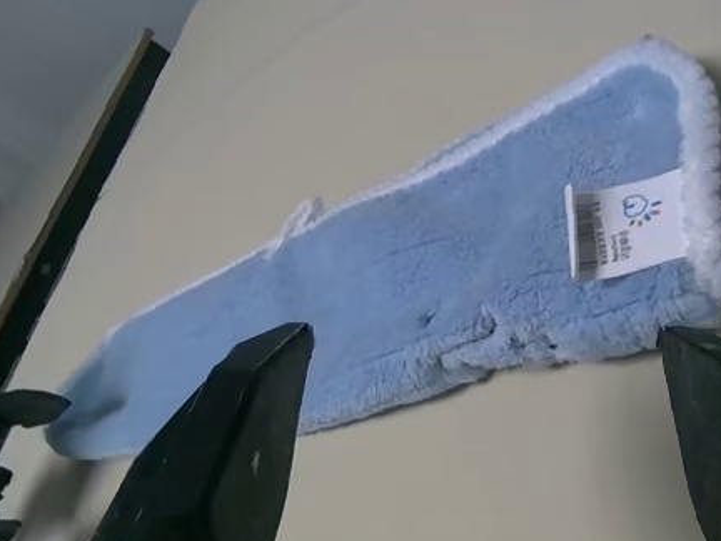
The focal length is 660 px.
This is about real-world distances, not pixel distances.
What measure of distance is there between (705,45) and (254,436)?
214 mm

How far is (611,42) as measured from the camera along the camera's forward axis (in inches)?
10.47

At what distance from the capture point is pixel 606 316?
17.6 cm

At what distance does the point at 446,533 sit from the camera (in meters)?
0.201

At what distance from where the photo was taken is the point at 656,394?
17.1cm

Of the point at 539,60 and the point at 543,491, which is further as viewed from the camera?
the point at 539,60

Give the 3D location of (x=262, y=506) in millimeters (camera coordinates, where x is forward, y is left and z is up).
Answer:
(98, 14, -35)

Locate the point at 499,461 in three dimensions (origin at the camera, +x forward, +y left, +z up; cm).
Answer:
(20.0, -4.3, -5.9)

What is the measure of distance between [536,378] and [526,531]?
48 millimetres

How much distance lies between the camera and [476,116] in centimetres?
31.6

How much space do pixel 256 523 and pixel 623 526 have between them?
0.108 m

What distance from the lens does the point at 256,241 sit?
17.57 inches

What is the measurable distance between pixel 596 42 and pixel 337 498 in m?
0.214

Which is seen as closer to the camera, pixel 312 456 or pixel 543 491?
pixel 543 491

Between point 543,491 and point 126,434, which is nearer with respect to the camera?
point 543,491

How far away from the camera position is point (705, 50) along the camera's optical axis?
22.3 cm

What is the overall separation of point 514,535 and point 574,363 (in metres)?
0.054

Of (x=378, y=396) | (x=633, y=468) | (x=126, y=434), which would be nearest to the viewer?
(x=633, y=468)

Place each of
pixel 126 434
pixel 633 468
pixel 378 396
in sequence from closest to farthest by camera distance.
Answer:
pixel 633 468
pixel 378 396
pixel 126 434

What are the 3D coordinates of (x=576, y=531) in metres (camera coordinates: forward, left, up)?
(0.168, -0.057, -0.070)

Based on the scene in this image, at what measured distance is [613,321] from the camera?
17.4 cm

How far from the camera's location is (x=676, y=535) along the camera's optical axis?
0.148 meters

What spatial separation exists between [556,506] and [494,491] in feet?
0.075
